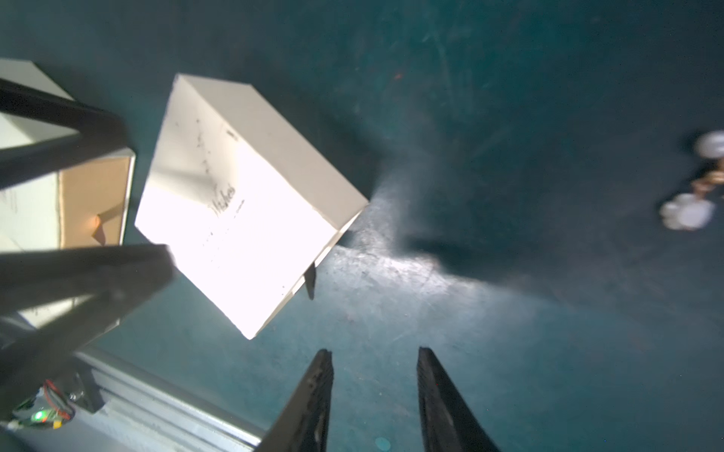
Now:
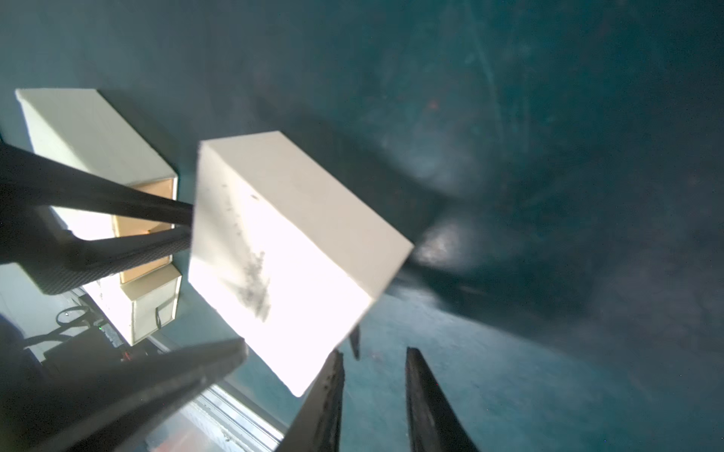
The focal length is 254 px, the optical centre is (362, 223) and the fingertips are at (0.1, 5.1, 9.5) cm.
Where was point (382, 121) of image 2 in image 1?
[354, 91]
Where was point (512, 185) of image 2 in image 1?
[462, 140]
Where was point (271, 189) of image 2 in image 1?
[245, 129]
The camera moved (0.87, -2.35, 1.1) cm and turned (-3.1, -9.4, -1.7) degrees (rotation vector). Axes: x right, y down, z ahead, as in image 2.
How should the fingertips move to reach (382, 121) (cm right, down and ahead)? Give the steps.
Same point in image 1: (354, 91)
Lens distortion: small, but non-square pixels can throw off triangulation
Depth by eye ≈ 9.4 cm
Right of the camera ≈ 0.7 cm
Down from the camera ≈ -3.5 cm
From the fingertips = (right, down, depth) − fingertips = (0.7, -3.5, 9.4) − (0.1, 5.1, 9.5) = (0.6, -8.6, -0.1) cm
Between the fingers? no
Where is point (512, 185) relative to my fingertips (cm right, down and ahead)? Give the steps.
Same point in image 1: (462, 140)
Lens distortion: small
With the camera's turn undone = (462, 140) rotated by (3.1, 9.4, 1.7) degrees = (520, 121)
Shift in y = 121 − 185 = -64 px
Pixels from centre = 121 − 223 = -102 px
Depth = (focal length × move down − pixels from centre × move ahead) / shift = (254 × (-2.35) − (-102) × 1.1) / (-64) = (-596.9 − (-112.2)) / (-64) = -484.7 / (-64) = 7.6 cm
Right of the camera = (x − centre x) × depth / focal length = (512 − 362) × 7.6 / 254 = 4.5 cm
Down from the camera = (y − centre y) × depth / focal length = (185 − 223) × 7.6 / 254 = -1.1 cm
From the fingertips = (right, down, depth) − fingertips = (4.5, -1.1, 7.6) − (0.1, 5.1, 9.5) = (4.4, -6.2, -1.9) cm
Between the fingers? no
